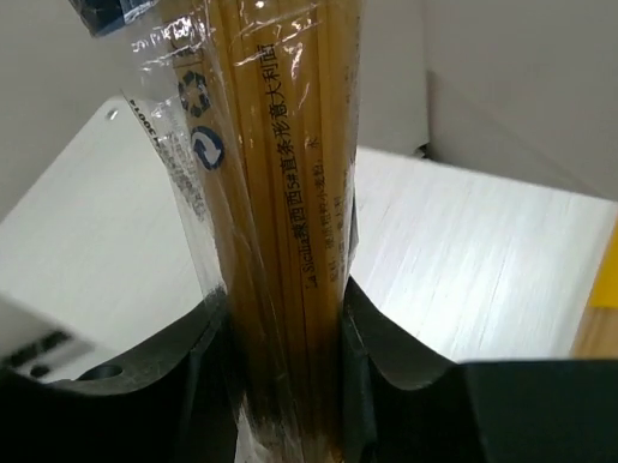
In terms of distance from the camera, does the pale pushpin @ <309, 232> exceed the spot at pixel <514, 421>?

I can't tell, because I don't see any pale pushpin.

